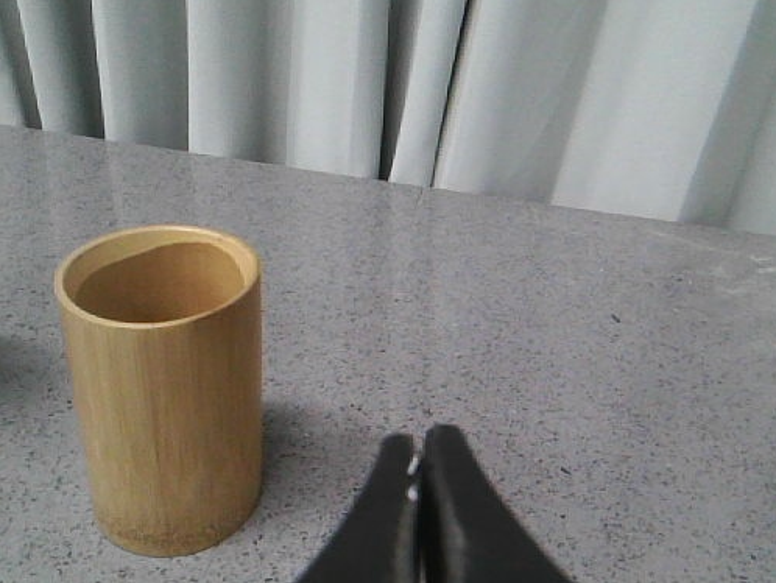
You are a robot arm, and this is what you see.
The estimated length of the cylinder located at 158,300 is 14.7 centimetres.
